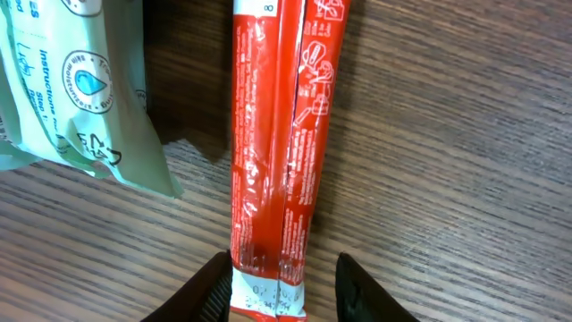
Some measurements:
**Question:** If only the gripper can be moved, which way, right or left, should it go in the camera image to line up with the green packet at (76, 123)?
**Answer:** Left.

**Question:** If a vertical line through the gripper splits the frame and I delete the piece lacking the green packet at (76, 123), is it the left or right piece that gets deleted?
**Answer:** Right.

